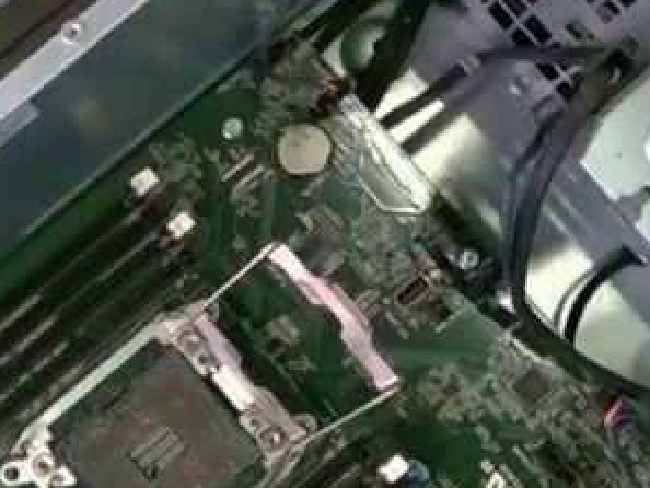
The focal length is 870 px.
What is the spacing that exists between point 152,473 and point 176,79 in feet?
0.460

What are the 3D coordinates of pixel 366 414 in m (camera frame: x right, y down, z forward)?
(0.015, 0.063, 0.326)

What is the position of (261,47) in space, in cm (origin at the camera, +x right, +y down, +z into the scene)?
(-2.3, -7.0, 31.4)

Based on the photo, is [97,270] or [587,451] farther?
[587,451]

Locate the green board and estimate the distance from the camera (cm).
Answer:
(513, 421), 33.5 cm

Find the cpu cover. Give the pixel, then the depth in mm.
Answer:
(338, 311), 328 mm

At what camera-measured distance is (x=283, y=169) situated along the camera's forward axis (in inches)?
12.99

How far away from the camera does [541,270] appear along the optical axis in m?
0.358

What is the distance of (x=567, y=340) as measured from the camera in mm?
347

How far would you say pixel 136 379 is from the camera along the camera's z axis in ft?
1.019

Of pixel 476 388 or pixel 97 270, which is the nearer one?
pixel 97 270

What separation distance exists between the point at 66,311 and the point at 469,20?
0.653 feet

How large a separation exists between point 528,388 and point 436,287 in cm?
5.1

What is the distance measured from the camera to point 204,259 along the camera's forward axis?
1.059 ft

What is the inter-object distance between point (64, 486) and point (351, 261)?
135 millimetres

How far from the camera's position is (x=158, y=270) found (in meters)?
0.318

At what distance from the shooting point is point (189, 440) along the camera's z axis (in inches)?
12.23

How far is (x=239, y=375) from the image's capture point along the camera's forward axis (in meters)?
0.312
